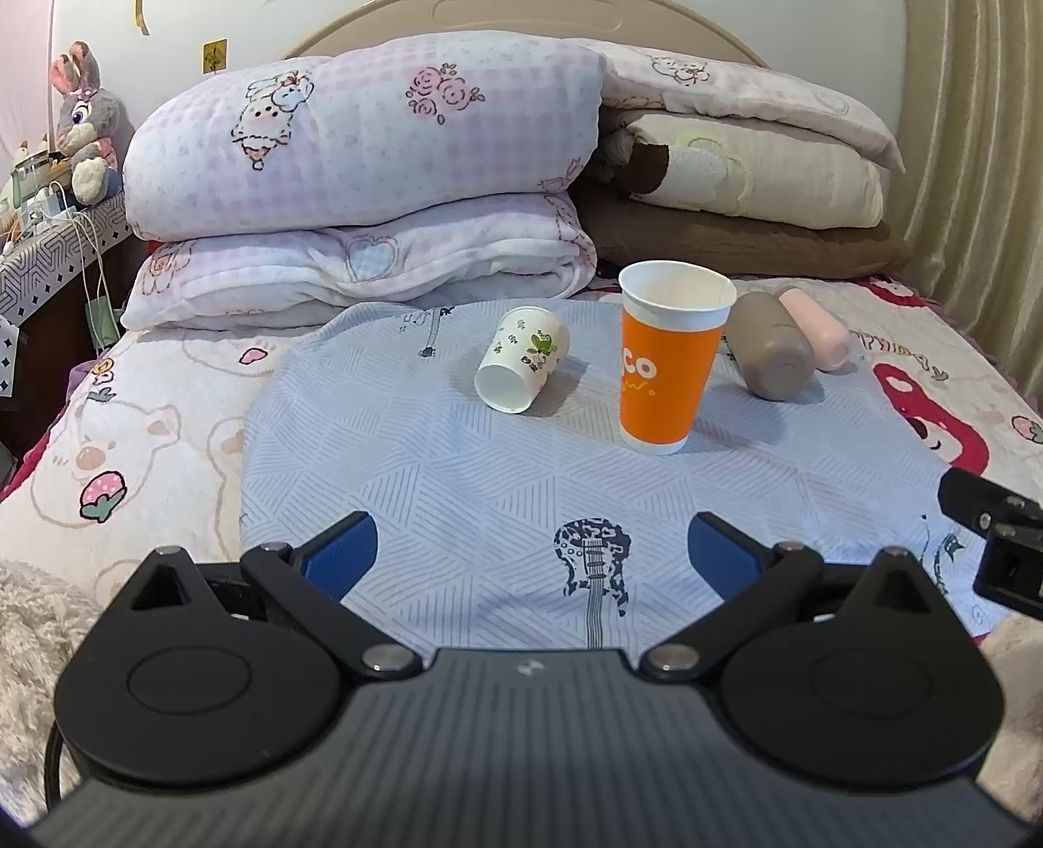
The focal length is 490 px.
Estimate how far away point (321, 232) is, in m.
0.56
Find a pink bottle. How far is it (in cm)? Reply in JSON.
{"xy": [831, 340], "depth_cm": 44.6}
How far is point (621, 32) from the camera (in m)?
0.81
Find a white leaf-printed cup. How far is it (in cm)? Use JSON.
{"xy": [530, 342], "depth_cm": 40.6}
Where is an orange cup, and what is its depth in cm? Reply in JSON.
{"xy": [660, 351], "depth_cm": 31.3}
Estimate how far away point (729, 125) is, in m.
0.59
